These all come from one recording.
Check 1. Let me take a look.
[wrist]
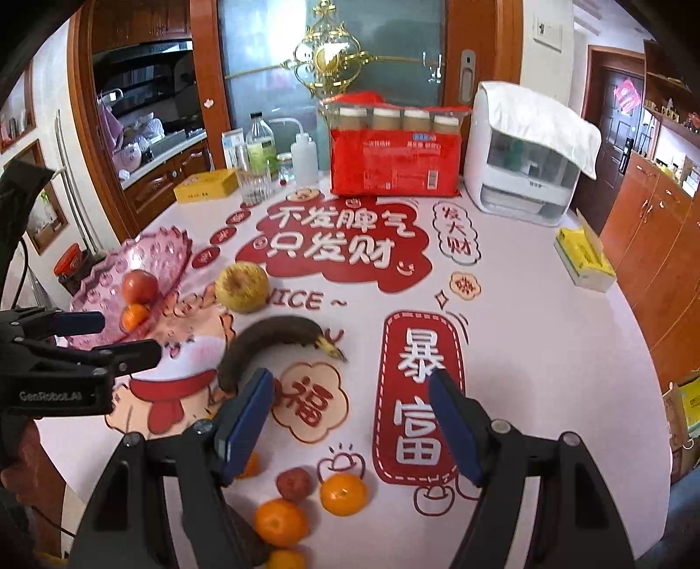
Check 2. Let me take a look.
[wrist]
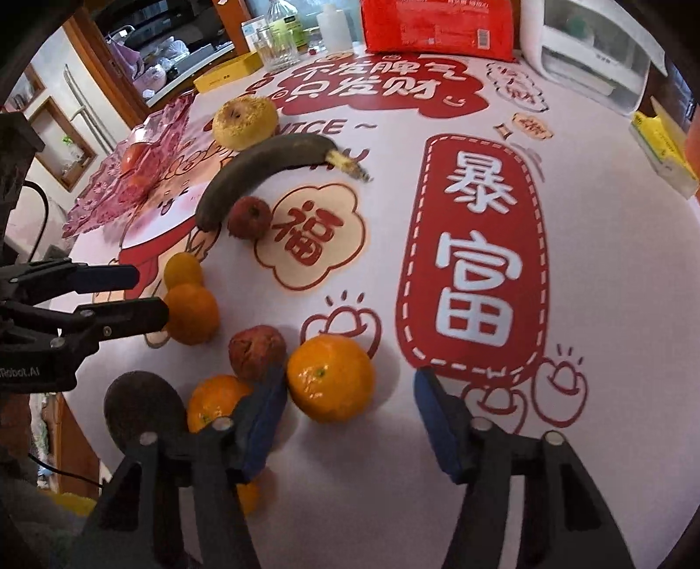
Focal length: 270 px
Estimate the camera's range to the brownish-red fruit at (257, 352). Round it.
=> 12 cm
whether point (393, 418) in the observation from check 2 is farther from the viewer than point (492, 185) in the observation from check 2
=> no
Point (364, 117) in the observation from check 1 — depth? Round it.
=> 44 cm
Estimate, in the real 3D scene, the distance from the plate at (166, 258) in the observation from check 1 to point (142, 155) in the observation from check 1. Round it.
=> 133 cm
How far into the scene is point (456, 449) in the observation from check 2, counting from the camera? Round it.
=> 7 cm
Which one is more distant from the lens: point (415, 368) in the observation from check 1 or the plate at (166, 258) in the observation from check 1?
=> the plate at (166, 258) in the observation from check 1
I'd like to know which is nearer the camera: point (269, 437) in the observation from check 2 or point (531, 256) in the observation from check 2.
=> point (269, 437) in the observation from check 2
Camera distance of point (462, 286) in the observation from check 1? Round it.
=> 37 cm
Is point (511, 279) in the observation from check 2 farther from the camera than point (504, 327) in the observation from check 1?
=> no
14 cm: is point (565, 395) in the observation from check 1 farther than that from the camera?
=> yes
